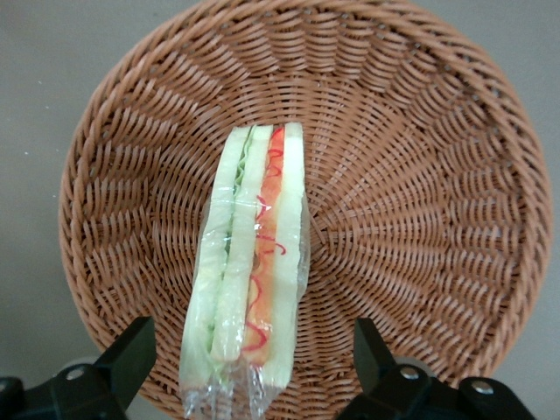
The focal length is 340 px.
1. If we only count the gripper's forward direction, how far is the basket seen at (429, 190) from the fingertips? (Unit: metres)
0.080 m ahead.
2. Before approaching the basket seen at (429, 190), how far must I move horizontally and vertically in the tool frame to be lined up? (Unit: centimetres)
Move 11.4 cm right and 5.7 cm up.
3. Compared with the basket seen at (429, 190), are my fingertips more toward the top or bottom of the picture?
The fingertips are nearer the bottom of the picture than the basket seen at (429, 190).
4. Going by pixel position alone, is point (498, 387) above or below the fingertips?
Point (498, 387) appears below the fingertips in the image.
